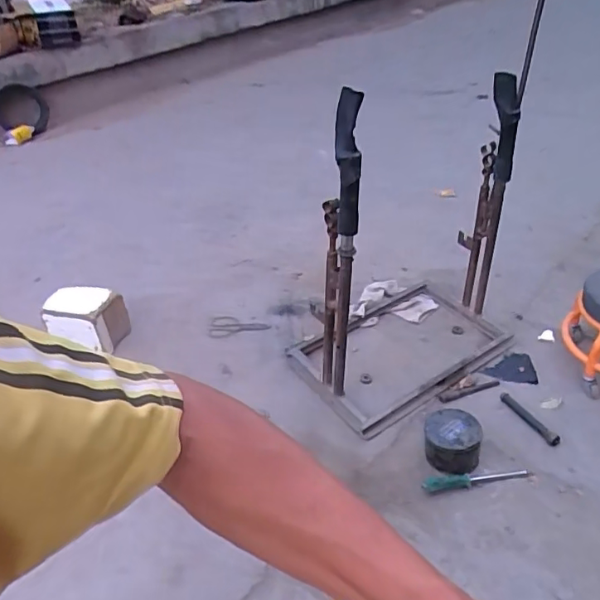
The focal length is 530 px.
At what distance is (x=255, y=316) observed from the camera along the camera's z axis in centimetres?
162.5

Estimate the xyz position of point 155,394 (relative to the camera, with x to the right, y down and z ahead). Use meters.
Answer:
(-0.093, 0.060, 0.338)

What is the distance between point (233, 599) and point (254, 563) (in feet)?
0.236

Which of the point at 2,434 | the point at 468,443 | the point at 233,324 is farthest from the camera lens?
the point at 233,324

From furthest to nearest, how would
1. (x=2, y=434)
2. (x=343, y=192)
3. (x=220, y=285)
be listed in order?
1. (x=220, y=285)
2. (x=343, y=192)
3. (x=2, y=434)

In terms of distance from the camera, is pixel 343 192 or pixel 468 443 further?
pixel 468 443

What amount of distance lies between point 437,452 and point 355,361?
1.303 ft

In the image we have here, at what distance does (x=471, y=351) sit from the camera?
56.45 inches

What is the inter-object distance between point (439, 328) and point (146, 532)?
95.3cm

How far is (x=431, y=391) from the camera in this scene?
1.342 metres

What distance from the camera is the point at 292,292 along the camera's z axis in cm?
175.4

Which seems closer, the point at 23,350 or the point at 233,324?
the point at 23,350

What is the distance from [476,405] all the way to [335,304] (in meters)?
0.456

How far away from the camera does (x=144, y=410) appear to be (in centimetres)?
31.7

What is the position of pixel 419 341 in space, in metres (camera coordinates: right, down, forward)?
(0.348, 0.122, 1.535)

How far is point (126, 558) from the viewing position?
3.482 feet

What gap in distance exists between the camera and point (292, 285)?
1.788 m

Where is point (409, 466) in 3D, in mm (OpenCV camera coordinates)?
(252, 382, 1214)

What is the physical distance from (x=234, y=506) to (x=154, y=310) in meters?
1.522

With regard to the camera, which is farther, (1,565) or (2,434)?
(1,565)

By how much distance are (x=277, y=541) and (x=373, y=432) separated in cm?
95.5

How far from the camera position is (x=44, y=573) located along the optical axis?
1033 millimetres

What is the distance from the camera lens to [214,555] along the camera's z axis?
1061mm
